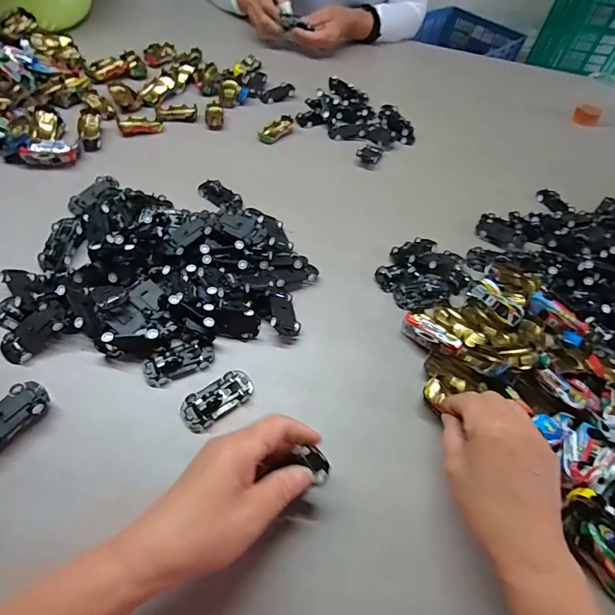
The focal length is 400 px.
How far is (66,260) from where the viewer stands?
435mm

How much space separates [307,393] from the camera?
39.1 centimetres

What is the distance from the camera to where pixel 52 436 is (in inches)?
13.47

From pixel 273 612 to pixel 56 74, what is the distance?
30.63 inches

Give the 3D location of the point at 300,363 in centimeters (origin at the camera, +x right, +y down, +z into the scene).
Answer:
(-0.7, 5.6, 40.6)

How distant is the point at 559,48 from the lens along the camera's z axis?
2.091 meters

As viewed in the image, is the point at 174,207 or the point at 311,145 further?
the point at 311,145

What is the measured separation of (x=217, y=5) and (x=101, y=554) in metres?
1.092

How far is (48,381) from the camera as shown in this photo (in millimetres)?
361

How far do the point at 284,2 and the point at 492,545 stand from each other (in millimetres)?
911

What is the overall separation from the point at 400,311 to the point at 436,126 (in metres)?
0.557

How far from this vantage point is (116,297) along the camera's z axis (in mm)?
395

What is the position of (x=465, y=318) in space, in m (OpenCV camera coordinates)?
(0.175, 0.012, 0.451)

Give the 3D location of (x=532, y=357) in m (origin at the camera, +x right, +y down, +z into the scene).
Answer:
(0.218, 0.049, 0.393)

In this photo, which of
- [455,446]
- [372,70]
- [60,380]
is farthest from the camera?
[372,70]

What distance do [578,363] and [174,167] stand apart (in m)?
0.542

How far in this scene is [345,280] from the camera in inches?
18.67

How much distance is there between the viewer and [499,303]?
1.472 feet

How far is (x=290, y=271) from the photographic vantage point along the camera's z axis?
1.480 ft

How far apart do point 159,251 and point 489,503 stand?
0.379 m

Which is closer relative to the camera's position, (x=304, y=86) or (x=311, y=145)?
(x=311, y=145)

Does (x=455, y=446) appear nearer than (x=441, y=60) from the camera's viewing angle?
Yes

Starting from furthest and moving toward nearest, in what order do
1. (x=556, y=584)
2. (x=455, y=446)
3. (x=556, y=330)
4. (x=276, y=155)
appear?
(x=276, y=155)
(x=556, y=330)
(x=455, y=446)
(x=556, y=584)
